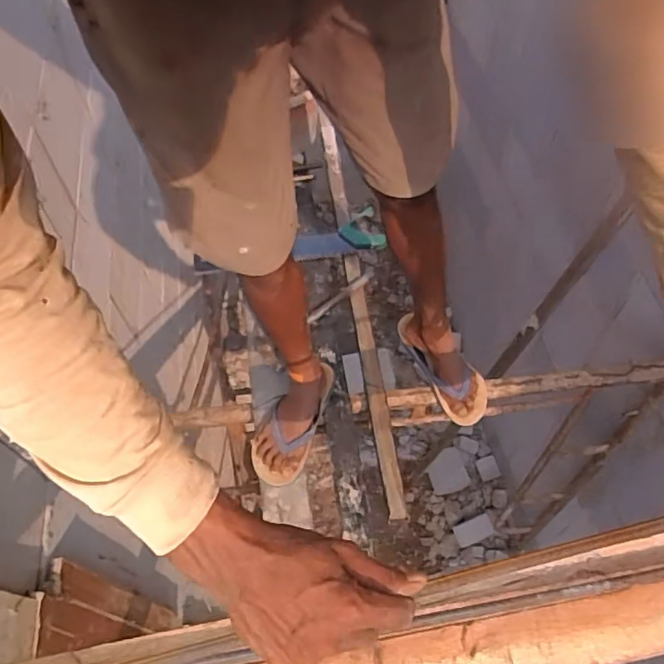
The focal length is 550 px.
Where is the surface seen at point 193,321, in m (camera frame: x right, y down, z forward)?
(-0.646, -0.037, 2.698)

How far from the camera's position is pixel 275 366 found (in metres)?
1.234

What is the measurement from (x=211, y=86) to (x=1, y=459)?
0.564 meters

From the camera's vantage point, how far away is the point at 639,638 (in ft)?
1.398

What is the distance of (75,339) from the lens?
34.2 centimetres

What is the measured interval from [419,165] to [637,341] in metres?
1.147

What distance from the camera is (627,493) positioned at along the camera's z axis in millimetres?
1621

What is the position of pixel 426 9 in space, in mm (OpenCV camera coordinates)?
(107, -350, 634)

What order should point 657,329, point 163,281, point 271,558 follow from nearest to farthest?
1. point 271,558
2. point 657,329
3. point 163,281

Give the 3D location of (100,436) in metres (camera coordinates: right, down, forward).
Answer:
(-0.137, 0.064, 0.338)

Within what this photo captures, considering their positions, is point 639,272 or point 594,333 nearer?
point 639,272

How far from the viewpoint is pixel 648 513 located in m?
1.515

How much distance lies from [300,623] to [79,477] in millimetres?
162

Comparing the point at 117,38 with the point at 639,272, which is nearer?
the point at 117,38

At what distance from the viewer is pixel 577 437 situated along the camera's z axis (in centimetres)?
170.2

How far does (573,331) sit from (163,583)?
151.6cm

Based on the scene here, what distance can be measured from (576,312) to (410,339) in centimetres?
96.9

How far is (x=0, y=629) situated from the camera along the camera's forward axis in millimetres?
669

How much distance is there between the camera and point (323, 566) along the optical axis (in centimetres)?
34.9

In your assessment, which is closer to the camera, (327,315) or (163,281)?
(327,315)

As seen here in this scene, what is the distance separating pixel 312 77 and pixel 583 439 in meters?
1.427

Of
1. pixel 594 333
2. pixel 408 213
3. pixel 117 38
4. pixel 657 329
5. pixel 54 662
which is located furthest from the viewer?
pixel 594 333

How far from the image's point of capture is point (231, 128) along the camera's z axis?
62.9 cm
